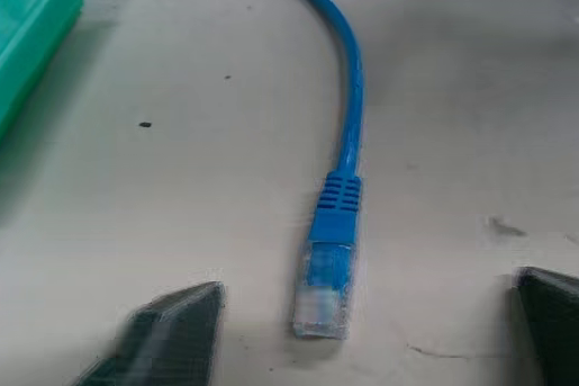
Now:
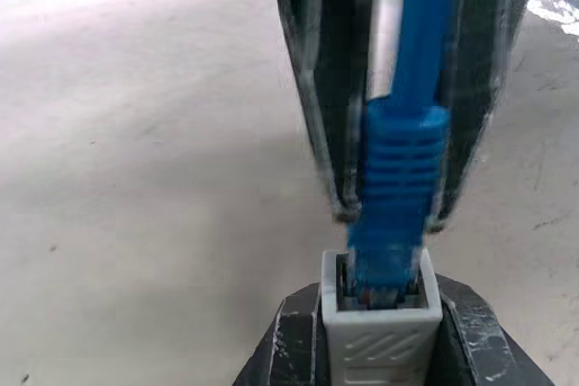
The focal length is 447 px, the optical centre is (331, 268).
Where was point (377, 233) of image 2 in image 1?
moved
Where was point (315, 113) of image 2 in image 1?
out of view
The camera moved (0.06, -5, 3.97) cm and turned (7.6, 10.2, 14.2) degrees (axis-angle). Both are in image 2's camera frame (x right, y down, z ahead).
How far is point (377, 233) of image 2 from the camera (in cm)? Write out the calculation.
Match in image 1: it moved, so can't triangulate
Depth by eye ≈ 6.9 cm
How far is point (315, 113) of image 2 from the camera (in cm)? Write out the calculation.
Match in image 1: out of view, so can't triangulate
Depth by eye ≈ 6.2 cm
